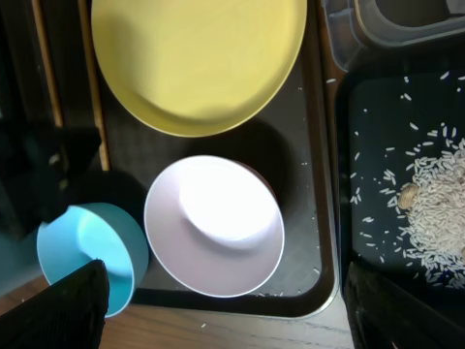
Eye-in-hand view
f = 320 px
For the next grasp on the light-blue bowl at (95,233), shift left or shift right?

left

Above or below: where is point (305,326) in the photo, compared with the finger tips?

below

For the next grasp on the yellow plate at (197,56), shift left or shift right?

left

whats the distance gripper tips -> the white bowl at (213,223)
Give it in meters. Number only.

0.205

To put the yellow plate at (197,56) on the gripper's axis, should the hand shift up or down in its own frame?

up

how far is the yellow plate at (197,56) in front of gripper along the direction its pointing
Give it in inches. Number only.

8.5

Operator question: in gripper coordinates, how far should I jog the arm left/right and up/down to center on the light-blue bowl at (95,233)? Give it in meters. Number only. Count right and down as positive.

[-0.145, 0.136]

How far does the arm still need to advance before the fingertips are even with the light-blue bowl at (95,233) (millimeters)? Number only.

220

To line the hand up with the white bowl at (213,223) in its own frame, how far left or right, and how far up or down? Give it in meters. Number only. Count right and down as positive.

[-0.010, 0.096]

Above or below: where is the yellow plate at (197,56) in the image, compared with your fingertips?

above

